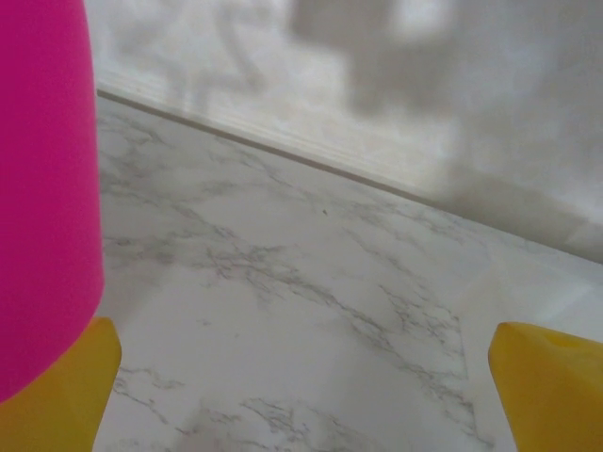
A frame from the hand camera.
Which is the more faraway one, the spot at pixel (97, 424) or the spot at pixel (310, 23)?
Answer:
spot at pixel (310, 23)
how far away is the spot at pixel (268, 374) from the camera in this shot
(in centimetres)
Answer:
27.3
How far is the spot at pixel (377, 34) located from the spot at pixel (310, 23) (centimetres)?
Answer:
7.6
